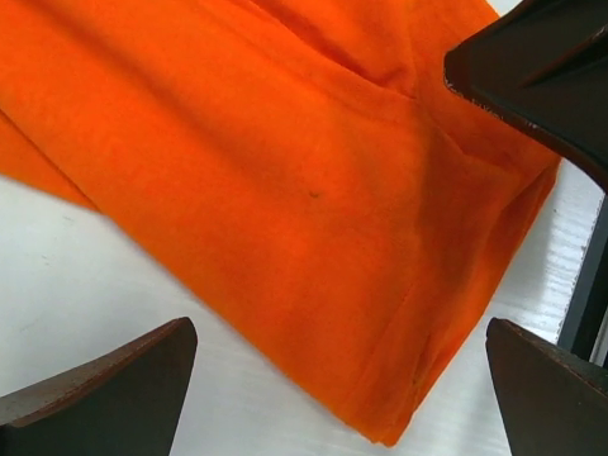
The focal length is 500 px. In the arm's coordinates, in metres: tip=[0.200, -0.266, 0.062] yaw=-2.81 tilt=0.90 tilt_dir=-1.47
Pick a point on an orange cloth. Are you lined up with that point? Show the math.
Orange cloth: at (257, 117)
Where the gripper would land if it went straight down: (312, 318)
Error right in the picture ~ -0.020 m
Error up in the picture ~ 0.070 m
Picture right, in the arm's axes = (cos(yaw), sin(yaw)) = (cos(-2.81), sin(-2.81)) = (-0.946, -0.326)
Picture up, in the arm's axes = (-sin(yaw), cos(yaw)) = (0.326, -0.946)
Move = error right * picture right + error up * picture up = -0.020 * (-0.946, -0.326) + 0.070 * (0.326, -0.946) = (0.042, -0.060) m
New position = tip + move = (0.200, -0.266) + (0.042, -0.060) = (0.242, -0.326) m
Distance to move = sqrt(0.042**2 + (-0.060)**2) = 0.073 m
Lined up (within 0.02 m)? 0.073 >= 0.02, so no
